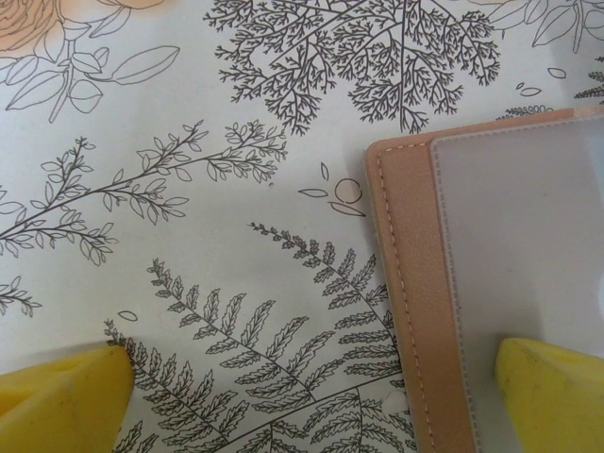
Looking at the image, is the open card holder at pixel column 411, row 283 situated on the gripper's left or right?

My answer: right.

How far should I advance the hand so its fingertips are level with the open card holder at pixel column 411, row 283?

The open card holder at pixel column 411, row 283: 1.1 centimeters.

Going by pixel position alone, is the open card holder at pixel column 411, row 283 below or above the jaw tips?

In the shot, the open card holder at pixel column 411, row 283 is above the jaw tips.

